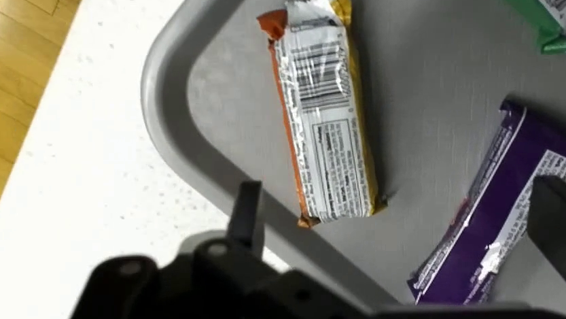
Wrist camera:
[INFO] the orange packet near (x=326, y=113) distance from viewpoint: 24.1 cm
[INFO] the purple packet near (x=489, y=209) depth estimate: 25.7 cm
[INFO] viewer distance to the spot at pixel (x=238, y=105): 27.3 cm
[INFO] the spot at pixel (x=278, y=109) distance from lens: 27.1 cm
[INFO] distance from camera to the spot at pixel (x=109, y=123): 28.9 cm
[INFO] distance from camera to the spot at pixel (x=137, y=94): 28.0 cm
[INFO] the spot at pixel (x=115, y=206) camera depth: 31.0 cm
